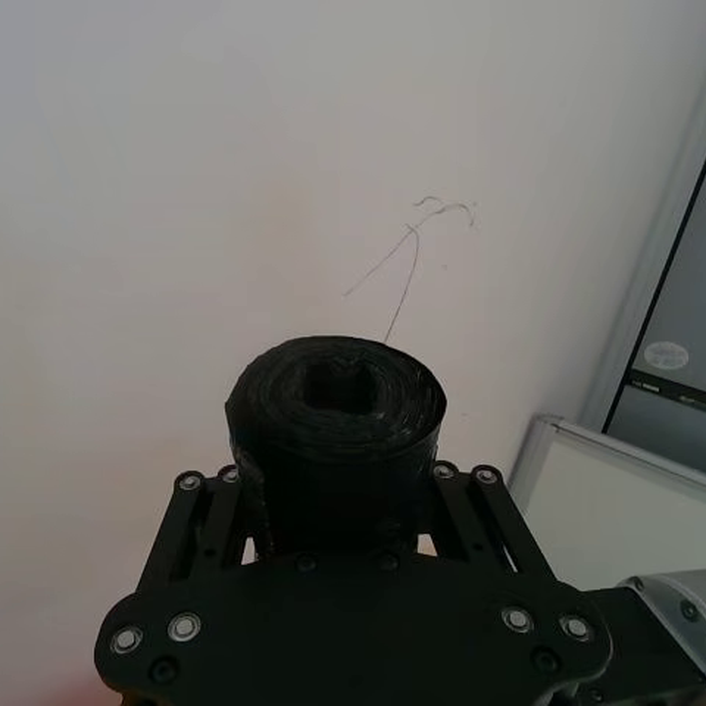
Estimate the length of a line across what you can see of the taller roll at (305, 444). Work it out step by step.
Real span ≈ 4.9 cm
Opposite edges: (233, 449), (436, 437)
Span in pixels = √((436 - 233)² + (449 - 437)²) = 203 px
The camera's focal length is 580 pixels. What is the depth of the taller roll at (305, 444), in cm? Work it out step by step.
Distance = focal length × real span / span in pixels = 580 × 4.9 / 203 = 14.0 cm
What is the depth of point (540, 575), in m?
0.13
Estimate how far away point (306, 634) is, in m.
0.11
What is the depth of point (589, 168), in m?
0.66
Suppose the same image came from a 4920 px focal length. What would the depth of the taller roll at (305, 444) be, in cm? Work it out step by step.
Distance = focal length × real span / span in pixels = 4920 × 4.9 / 203 = 118.8 cm
